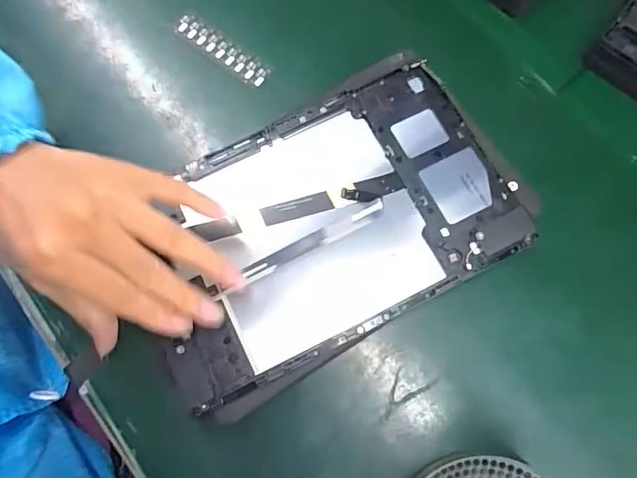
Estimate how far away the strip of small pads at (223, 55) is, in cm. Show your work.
Endpoints: (180, 18), (264, 81)
Real size ≈ 8.2 cm
Size in the image = √((264 − 180)² + (81 − 18)²) = 105 px
Focal length ≈ 460 px
Depth = focal length × real size / size in the image = 460 × 8.2 / 105 = 35.9 cm
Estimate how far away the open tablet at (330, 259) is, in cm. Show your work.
Endpoints: (166, 359), (502, 158)
Real size ≈ 25.3 cm
Size in the image = √((502 − 166)² + (359 − 158)²) = 392 px
Depth = focal length × real size / size in the image = 460 × 25.3 / 392 = 29.7 cm
